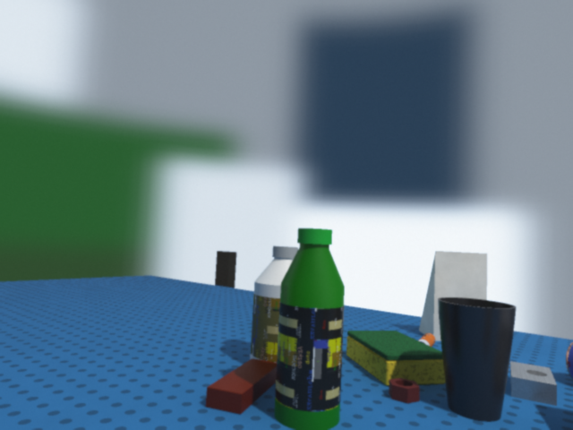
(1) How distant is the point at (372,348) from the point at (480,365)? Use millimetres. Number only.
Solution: 129
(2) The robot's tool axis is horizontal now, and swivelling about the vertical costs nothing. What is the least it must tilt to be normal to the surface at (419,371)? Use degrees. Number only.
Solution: 0
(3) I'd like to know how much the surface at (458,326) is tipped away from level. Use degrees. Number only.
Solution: 84
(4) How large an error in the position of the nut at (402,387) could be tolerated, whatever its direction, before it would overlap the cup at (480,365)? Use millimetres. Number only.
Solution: 23
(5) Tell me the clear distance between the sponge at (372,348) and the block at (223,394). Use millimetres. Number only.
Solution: 106
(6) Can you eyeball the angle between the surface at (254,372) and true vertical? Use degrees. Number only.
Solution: 90
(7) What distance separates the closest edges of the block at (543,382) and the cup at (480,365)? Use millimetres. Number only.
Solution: 45
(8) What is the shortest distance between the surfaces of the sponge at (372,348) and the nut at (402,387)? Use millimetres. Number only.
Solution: 13
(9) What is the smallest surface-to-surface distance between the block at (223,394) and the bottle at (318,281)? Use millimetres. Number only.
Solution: 23
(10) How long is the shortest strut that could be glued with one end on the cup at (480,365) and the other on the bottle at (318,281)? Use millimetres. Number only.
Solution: 96
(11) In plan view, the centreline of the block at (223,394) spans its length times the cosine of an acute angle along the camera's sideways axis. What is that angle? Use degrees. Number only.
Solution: 71
